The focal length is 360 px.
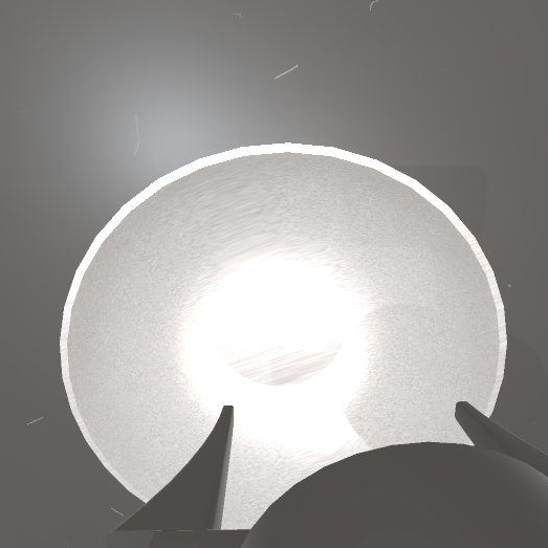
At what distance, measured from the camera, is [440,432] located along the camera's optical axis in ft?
0.592

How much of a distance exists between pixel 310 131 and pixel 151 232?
9.3 cm

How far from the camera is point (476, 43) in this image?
0.172m

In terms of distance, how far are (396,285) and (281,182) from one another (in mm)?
81

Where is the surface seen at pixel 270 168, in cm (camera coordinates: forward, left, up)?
(14.8, 0.1, 4.4)

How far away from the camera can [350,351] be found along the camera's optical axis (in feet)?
0.687

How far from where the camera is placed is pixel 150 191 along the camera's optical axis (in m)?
0.132

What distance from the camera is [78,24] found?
166 mm

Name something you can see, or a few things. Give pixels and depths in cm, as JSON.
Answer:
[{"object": "bowl", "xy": [278, 321], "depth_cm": 20.4}]

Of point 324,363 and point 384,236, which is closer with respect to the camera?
point 384,236

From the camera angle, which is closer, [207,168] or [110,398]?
[207,168]

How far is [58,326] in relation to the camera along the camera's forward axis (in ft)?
0.676

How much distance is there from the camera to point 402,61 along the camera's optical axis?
6.84 inches

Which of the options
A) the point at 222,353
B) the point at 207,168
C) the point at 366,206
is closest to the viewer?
the point at 207,168

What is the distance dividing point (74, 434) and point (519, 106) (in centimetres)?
31.2

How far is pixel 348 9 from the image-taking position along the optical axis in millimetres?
167

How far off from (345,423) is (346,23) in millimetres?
208

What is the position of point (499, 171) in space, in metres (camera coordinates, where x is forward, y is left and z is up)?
(0.189, -0.117, 0.053)
